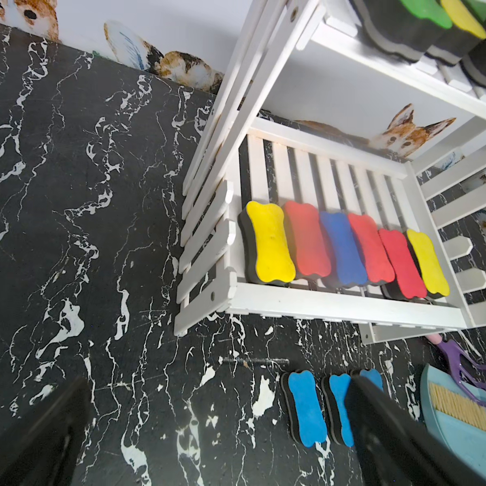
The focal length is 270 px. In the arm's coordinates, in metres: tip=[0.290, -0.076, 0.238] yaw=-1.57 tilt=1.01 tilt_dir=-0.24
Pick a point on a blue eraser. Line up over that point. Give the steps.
Blue eraser: at (350, 274)
Spot straight below the gripper: (141, 394)
Offset right in the image: about 0.155 m
Offset up in the image: about 0.089 m
Image right, in the arm's axes = (cos(yaw), sin(yaw)) = (cos(-1.57), sin(-1.57)) = (0.001, -1.000)
Image up, in the arm's axes = (-sin(yaw), cos(yaw)) = (1.000, 0.001)
Move = offset right * image right + offset up * image up = 0.155 * (0.001, -1.000) + 0.089 * (1.000, 0.001) = (0.089, -0.155) m
New position = tip + move = (0.290, -0.076) + (0.089, -0.155) = (0.379, -0.231) m
Length of the move = sqrt(0.089^2 + (-0.155)^2) = 0.179 m
Lined up before moving (within 0.02 m)? 0.179 >= 0.02, so no
